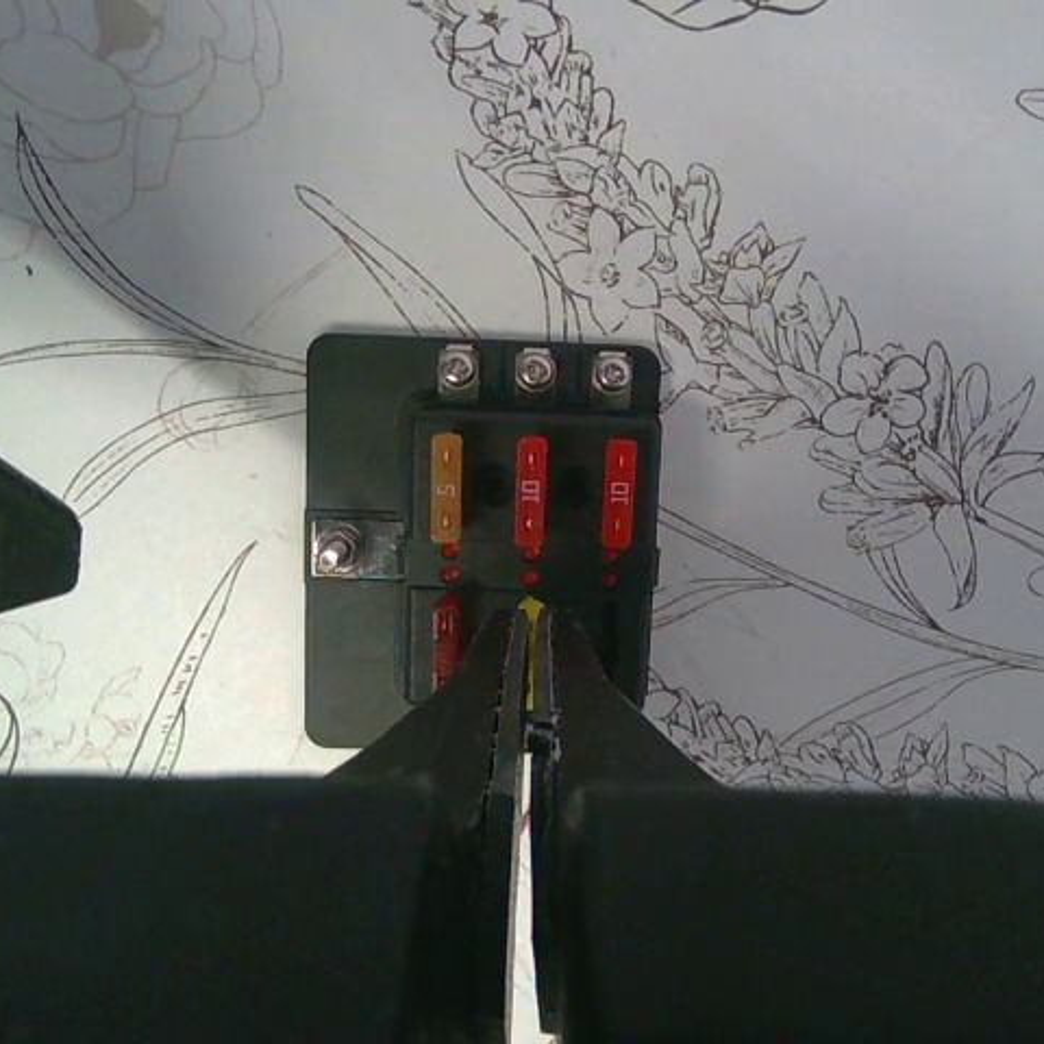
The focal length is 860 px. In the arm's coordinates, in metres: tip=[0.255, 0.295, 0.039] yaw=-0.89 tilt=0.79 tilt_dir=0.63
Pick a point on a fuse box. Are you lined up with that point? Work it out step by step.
Fuse box: pixel (481, 473)
Going straight down, the gripper lands at: (507, 597)
Error right in the picture: about -0.004 m
Error up in the picture: about 0.027 m
Picture right, in the arm's axes = (cos(yaw), sin(yaw)) = (cos(-0.89), sin(-0.89)) = (0.629, -0.777)
Picture up, in the arm's axes = (-sin(yaw), cos(yaw)) = (0.777, 0.629)
Move = error right * picture right + error up * picture up = -0.004 * (0.629, -0.777) + 0.027 * (0.777, 0.629) = (0.018, 0.020) m
Target = tip + move = (0.255, 0.295) + (0.018, 0.020) = (0.273, 0.315) m
Length of the move = sqrt(0.018^2 + 0.020^2) = 0.027 m
Lined up (within 0.02 m)? 0.027 >= 0.02, so no
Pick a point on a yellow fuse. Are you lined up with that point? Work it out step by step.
Yellow fuse: pixel (449, 444)
Going straight down, the gripper lands at: (507, 597)
Error right in the picture: about -0.010 m
Error up in the picture: about 0.032 m
Picture right, in the arm's axes = (cos(yaw), sin(yaw)) = (cos(-0.89), sin(-0.89)) = (0.629, -0.777)
Picture up, in the arm's axes = (-sin(yaw), cos(yaw)) = (0.777, 0.629)
Move = error right * picture right + error up * picture up = -0.010 * (0.629, -0.777) + 0.032 * (0.777, 0.629) = (0.019, 0.028) m
Target = tip + move = (0.255, 0.295) + (0.019, 0.028) = (0.274, 0.323) m
Length of the move = sqrt(0.019^2 + 0.028^2) = 0.034 m
Lined up (within 0.02 m)? 0.034 >= 0.02, so no
